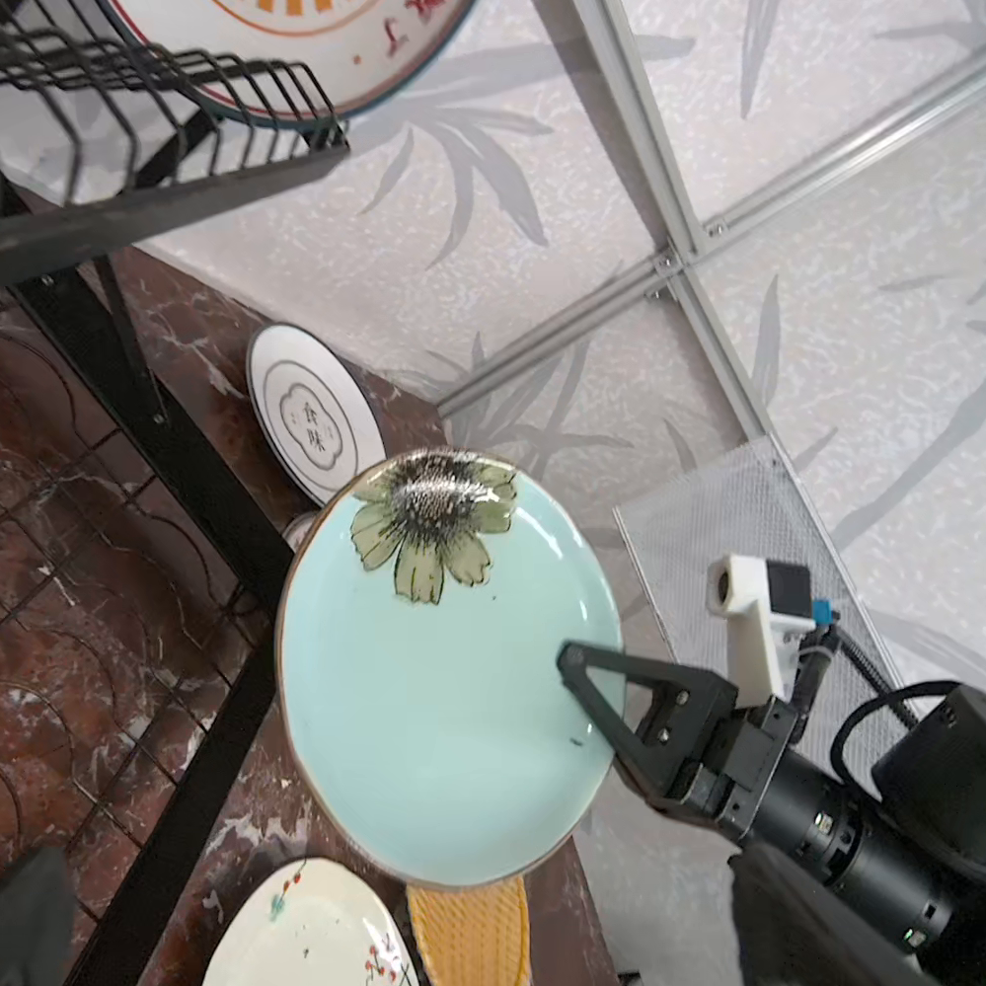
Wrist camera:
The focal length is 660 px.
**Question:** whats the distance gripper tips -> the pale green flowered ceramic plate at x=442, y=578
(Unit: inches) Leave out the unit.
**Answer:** 10.1

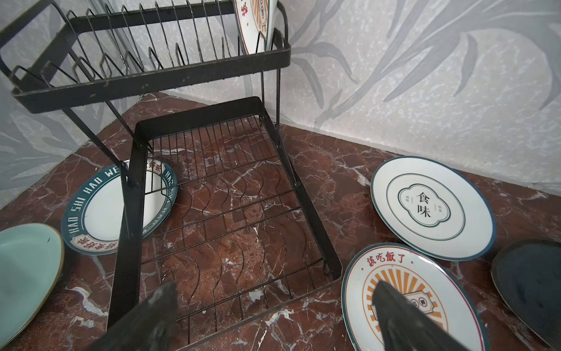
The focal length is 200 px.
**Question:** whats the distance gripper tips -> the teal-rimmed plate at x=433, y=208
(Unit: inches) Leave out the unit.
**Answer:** 16.0

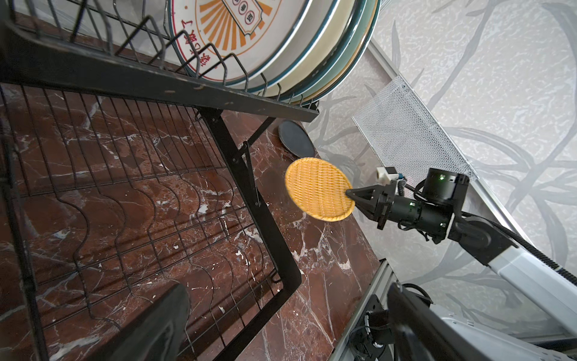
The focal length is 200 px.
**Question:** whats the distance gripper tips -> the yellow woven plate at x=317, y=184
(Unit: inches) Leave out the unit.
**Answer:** 16.9

